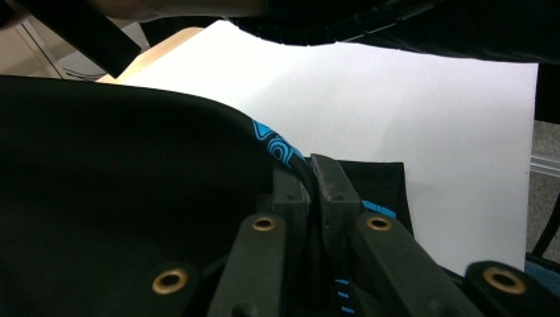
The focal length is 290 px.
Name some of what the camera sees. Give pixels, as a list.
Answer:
- black cloth (132, 198)

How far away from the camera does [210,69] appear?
427 millimetres

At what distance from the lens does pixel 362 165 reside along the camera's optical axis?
9.67 inches

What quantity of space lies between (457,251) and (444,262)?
0.014m

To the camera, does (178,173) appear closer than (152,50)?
Yes

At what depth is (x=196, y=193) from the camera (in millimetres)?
164

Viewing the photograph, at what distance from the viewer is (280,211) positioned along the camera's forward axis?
8.2 centimetres

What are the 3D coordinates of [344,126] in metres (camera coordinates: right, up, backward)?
(0.069, 0.035, -0.305)

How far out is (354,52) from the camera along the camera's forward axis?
40.9 cm

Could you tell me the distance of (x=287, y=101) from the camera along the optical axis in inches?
13.73

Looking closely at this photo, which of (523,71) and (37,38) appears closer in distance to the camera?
(523,71)

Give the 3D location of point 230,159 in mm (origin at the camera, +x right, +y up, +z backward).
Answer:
(-26, 0, -155)

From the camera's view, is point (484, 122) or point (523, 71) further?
point (523, 71)

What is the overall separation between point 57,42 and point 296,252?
5.759 ft

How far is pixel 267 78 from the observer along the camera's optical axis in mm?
391

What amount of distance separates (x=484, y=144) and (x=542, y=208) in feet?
3.337

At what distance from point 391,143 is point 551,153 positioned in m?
1.227

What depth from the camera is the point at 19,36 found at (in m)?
1.238
